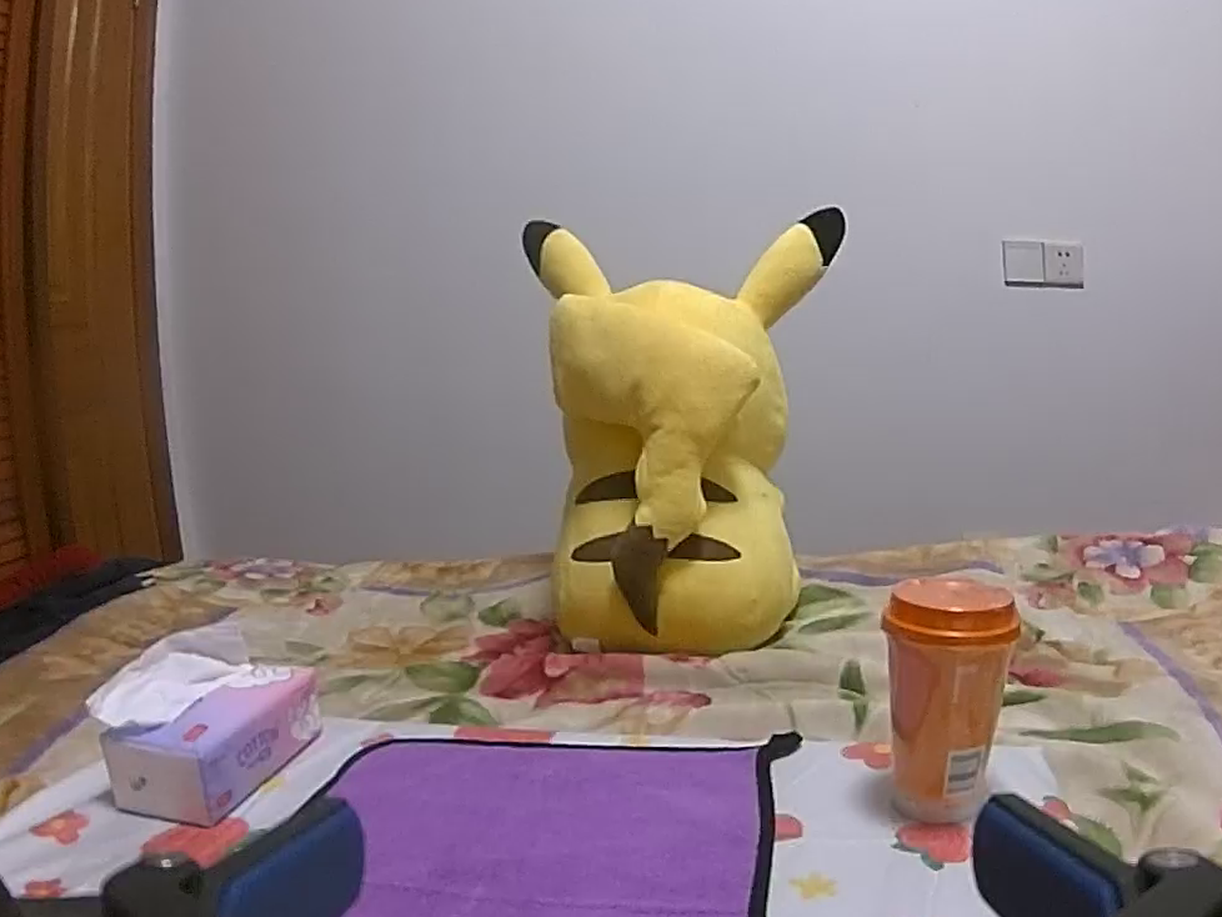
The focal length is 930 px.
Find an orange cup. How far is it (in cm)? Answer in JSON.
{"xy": [950, 632], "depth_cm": 49.1}
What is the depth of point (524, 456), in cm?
190.9
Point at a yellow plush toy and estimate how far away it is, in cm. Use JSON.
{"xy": [665, 374], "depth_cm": 79.8}
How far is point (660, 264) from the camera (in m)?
1.775
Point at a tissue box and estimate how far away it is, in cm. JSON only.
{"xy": [185, 768], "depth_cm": 51.6}
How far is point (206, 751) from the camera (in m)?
0.520
